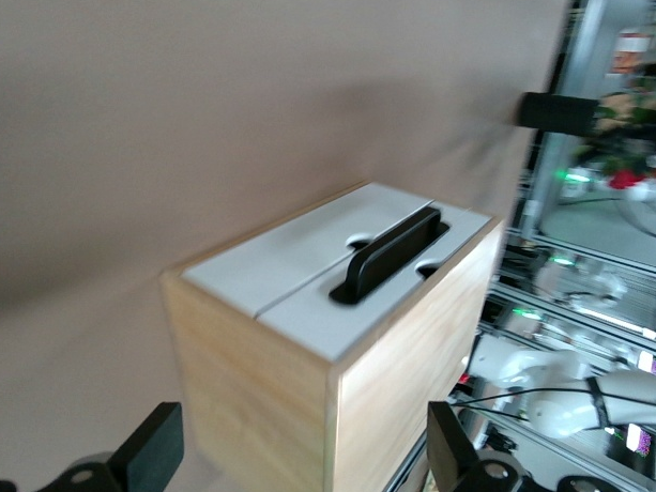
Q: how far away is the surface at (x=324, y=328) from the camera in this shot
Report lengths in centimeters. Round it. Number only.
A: 33
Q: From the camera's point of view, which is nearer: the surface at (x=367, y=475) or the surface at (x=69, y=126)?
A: surface at (x=69, y=126)
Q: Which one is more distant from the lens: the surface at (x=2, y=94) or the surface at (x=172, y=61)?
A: surface at (x=172, y=61)
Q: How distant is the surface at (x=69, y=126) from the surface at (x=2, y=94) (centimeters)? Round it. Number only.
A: 4
